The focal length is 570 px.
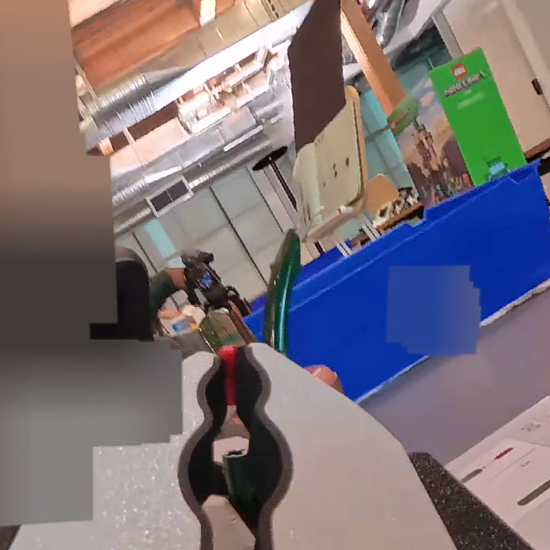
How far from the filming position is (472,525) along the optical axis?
7.6 cm

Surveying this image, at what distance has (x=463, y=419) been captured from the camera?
354mm

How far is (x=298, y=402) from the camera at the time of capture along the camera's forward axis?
0.338 feet

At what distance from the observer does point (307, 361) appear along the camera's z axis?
49.8cm

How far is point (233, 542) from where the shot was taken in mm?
132

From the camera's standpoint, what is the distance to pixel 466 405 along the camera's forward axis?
37.3 centimetres
